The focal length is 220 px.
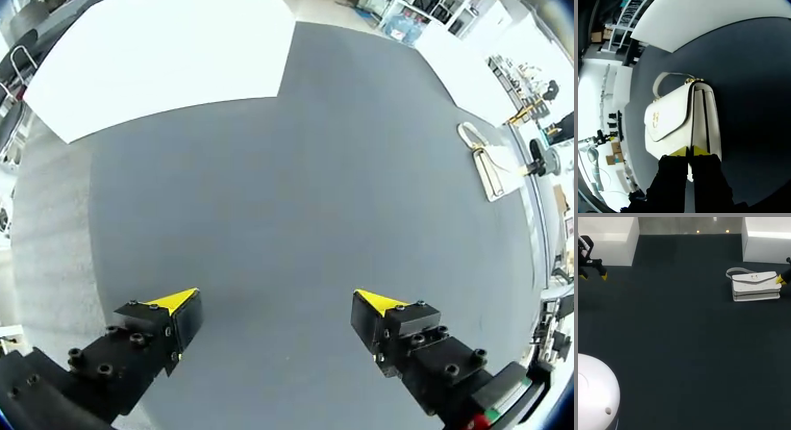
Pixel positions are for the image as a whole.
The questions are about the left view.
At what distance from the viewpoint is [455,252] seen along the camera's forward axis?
0.32 m

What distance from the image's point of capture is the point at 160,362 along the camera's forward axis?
5.7cm

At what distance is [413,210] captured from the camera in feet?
1.03

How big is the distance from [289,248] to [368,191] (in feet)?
0.47

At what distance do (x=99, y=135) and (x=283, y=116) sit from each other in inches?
11.91

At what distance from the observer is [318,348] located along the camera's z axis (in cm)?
23.7

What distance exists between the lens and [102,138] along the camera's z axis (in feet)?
0.79

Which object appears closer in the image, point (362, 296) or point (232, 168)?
point (362, 296)

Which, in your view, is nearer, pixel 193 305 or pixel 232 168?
pixel 193 305

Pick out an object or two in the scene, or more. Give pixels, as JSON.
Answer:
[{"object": "bag", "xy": [490, 163]}]

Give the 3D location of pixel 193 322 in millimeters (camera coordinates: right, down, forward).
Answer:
(-46, 54, 94)

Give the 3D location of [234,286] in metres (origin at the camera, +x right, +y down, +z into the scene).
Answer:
(-0.059, 0.081, 0.238)

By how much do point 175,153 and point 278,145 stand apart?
14.2cm

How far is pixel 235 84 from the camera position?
265 millimetres

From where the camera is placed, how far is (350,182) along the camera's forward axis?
0.30 metres

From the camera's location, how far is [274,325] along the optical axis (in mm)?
235

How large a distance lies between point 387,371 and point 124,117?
39.6 cm

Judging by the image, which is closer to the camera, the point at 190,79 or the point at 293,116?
the point at 190,79
